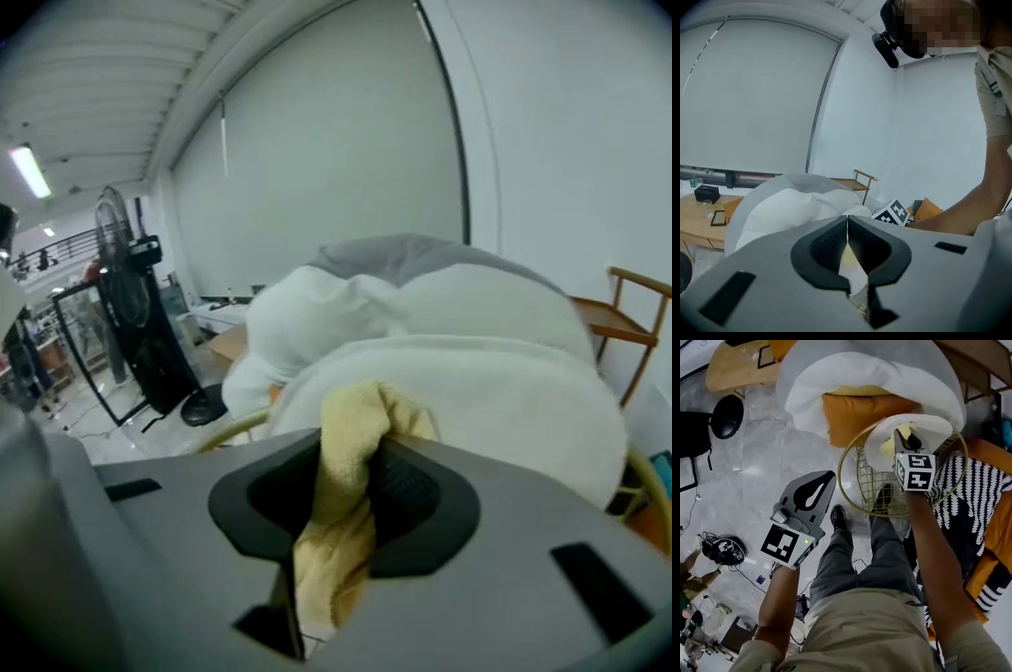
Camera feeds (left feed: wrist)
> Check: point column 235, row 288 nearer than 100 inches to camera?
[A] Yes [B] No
A
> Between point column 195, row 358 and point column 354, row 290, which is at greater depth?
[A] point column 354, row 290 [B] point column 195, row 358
B
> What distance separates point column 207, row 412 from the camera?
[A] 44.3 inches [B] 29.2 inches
A
